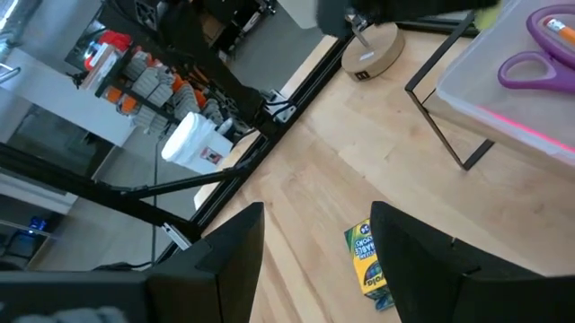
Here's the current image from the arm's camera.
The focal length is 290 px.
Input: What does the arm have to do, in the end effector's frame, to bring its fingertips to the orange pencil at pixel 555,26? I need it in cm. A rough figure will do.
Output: Move 21 cm to the right, 8 cm up and 17 cm forward.
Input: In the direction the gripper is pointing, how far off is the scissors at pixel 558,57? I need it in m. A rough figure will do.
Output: 0.14 m.
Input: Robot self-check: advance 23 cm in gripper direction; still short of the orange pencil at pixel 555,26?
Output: no
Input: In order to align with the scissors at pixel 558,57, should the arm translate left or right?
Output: I'd say right.
